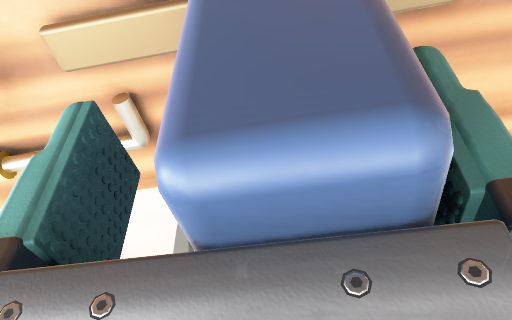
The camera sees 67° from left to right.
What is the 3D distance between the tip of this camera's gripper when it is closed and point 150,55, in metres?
0.11

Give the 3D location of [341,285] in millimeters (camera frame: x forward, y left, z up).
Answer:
(61, -14, -20)

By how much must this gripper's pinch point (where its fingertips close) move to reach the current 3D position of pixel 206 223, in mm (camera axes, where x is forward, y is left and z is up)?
(-65, 7, -24)

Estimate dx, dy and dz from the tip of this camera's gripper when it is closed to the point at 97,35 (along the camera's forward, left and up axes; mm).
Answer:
(76, 84, 54)

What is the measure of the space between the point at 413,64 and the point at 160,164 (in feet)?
0.15

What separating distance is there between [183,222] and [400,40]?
0.168 ft

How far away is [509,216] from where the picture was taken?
0.07m

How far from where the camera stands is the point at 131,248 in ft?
6.04

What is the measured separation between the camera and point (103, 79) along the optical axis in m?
0.24

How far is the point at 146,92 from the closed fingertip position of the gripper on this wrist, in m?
0.14

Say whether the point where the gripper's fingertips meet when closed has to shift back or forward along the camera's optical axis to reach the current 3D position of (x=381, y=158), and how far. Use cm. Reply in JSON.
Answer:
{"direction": "back", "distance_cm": 7.5}

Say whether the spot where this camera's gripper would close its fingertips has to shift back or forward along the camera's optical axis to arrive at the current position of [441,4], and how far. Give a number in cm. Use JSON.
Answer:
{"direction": "forward", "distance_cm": 6.9}

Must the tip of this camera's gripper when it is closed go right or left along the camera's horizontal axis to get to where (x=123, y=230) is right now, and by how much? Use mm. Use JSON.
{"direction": "left", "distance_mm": 43}

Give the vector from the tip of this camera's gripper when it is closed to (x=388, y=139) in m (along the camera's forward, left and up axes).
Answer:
(-0.075, -0.021, -0.011)

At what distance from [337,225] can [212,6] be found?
5.9 cm

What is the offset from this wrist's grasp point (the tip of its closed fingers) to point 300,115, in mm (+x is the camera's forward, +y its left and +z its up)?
(-72, -8, -7)

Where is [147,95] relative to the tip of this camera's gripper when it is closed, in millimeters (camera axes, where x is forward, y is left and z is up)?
(123, 70, 29)

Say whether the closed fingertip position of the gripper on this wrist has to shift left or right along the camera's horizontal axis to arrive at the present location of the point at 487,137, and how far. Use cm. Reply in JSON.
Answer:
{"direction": "right", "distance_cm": 5.2}

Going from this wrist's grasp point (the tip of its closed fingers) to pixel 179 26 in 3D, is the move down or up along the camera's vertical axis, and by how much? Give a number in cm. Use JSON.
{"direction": "up", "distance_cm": 5.7}

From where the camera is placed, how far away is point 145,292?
67 millimetres
